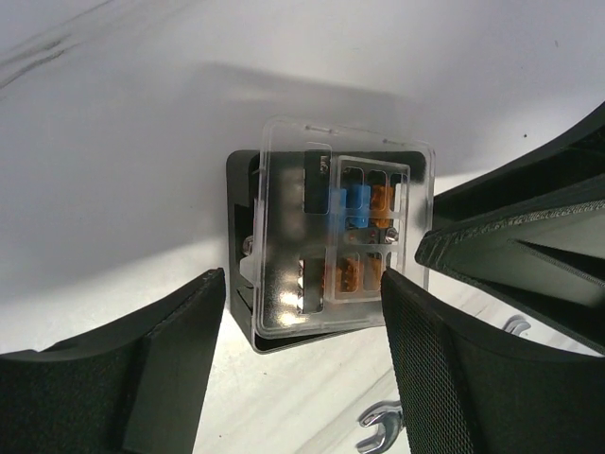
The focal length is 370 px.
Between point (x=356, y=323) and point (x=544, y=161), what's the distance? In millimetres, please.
Looks like 108 millimetres.
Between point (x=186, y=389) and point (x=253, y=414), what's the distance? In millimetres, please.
Looks like 115 millimetres.
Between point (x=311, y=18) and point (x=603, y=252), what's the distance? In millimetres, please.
Looks like 151 millimetres.
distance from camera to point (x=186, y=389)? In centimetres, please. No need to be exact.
About 10 centimetres.
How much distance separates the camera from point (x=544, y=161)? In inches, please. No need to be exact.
6 inches.
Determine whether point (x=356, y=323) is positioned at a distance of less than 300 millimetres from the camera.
Yep
